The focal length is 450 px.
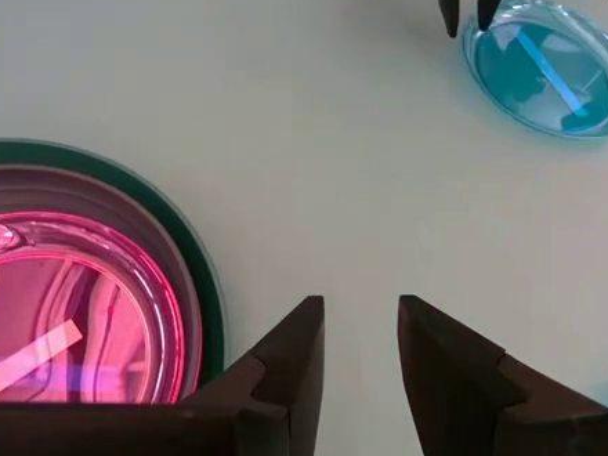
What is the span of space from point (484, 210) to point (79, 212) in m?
0.25

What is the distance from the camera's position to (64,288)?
0.23m

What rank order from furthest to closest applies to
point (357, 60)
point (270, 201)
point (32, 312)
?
1. point (357, 60)
2. point (270, 201)
3. point (32, 312)

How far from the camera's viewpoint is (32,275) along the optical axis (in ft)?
0.76

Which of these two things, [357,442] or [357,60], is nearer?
[357,442]

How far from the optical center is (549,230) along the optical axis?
11.94 inches

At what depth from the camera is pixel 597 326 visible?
0.28 m

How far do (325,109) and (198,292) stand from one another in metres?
0.17

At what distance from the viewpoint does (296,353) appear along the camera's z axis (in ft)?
0.24

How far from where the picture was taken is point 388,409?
0.24 metres

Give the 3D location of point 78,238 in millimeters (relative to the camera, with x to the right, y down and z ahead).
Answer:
(-117, 5, 235)

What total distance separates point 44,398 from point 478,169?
0.30 m

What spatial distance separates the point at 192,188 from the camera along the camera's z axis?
0.29m

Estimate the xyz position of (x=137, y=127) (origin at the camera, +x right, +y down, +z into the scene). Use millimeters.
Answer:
(-112, -67, 305)

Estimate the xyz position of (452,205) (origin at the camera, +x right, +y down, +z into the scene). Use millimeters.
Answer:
(102, -16, 303)

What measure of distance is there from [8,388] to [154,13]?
28.3 cm

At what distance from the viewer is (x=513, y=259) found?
0.29m

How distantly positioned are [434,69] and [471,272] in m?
0.17

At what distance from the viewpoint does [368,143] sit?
12.57 inches

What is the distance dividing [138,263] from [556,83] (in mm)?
354

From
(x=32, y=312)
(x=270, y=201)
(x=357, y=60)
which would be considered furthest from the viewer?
(x=357, y=60)

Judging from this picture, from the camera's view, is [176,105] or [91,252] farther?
[176,105]
